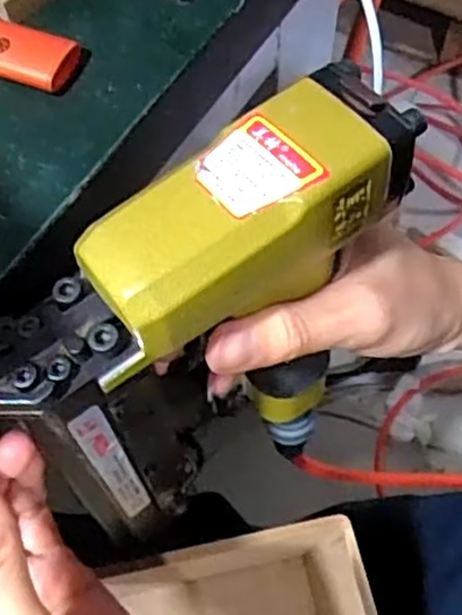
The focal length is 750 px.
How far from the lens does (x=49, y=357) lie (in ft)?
0.652

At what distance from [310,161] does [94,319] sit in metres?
0.073

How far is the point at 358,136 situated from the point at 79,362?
3.89 inches

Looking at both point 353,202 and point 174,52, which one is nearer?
point 353,202

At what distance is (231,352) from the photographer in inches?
9.15

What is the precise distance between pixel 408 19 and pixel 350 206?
1133 millimetres

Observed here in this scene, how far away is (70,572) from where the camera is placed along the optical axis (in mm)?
256

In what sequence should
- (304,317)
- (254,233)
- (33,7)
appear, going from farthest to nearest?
(33,7), (304,317), (254,233)

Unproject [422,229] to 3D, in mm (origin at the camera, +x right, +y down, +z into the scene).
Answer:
(287, -118, 1118)

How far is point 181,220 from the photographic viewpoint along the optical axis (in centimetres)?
19.8

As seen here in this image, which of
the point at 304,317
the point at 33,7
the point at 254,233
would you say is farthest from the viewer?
the point at 33,7

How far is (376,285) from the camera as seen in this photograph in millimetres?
259

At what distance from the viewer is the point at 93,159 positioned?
0.832 feet

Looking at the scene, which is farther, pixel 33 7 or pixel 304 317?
pixel 33 7

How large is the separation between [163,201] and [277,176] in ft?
0.105

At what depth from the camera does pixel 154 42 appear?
279mm

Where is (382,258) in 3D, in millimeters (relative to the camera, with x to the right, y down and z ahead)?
(53, -18, 266)

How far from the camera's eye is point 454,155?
3.809 ft

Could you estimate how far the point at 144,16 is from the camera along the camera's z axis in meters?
0.282

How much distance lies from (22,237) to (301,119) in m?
0.098

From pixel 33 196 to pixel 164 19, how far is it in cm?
9.1

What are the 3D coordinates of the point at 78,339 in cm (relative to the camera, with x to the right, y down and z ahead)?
(-4.0, 0.8, 20.0)

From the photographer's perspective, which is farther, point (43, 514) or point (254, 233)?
point (43, 514)
